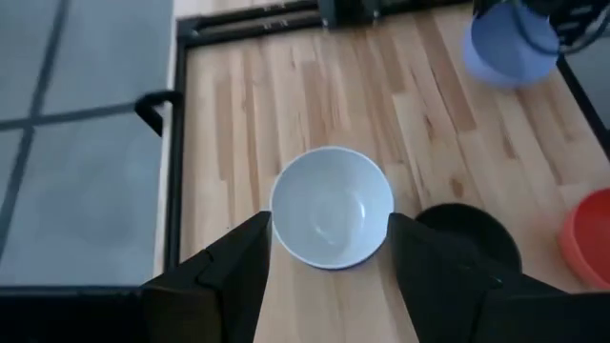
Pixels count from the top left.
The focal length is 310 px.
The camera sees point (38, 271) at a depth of 145 centimeters.
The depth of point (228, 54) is 68 centimeters.
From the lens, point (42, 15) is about 221 centimeters away.
